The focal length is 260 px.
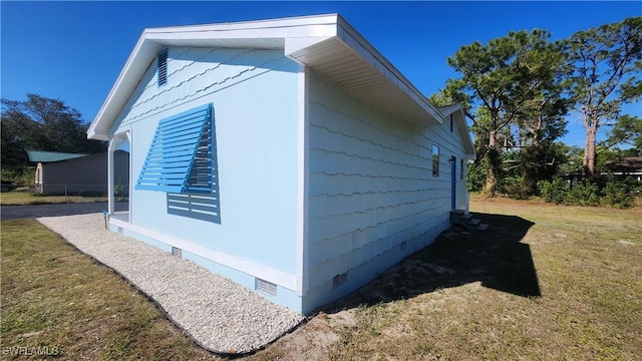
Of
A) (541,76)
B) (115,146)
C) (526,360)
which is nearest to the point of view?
(526,360)

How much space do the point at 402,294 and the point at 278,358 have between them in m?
2.07

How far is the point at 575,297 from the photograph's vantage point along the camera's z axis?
3.69 metres

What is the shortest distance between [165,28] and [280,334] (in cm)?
540

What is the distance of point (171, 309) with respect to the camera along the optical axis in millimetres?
3047

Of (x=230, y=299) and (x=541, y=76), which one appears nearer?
(x=230, y=299)

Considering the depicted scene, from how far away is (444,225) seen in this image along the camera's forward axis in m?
8.46

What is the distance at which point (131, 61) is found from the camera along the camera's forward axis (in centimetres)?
600

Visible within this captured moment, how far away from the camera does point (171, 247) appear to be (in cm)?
519

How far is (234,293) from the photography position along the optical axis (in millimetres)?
3484

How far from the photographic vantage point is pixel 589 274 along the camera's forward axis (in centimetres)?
465

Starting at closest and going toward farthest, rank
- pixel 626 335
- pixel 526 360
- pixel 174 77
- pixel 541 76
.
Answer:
1. pixel 526 360
2. pixel 626 335
3. pixel 174 77
4. pixel 541 76

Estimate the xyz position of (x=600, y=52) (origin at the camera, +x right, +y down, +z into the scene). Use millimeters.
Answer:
(19216, -8797, 18125)

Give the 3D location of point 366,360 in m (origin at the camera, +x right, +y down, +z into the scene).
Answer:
(0.40, 1.56, 2.29)

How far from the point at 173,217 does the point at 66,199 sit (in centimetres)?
1630

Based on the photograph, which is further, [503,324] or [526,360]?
[503,324]

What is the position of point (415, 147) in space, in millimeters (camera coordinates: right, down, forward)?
(2187, -752, 6078)

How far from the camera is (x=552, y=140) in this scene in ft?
69.4

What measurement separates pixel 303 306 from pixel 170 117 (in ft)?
14.3

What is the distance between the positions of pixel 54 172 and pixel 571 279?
28.2 m

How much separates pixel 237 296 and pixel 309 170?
190cm

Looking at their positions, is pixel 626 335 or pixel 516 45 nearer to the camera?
pixel 626 335

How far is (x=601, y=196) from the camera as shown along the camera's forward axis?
51.2 ft
